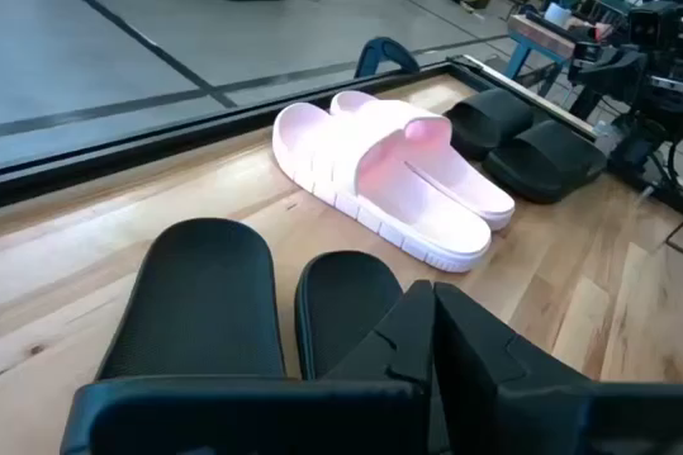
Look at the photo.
- object length the pink-and-white slide seen at x=341, y=155: 24 centimetres
- closer: the pink-and-white slide seen at x=341, y=155 or the pink slide seen at x=437, y=162: the pink-and-white slide
- the black slide seen at x=350, y=289 depth estimate: 28 centimetres
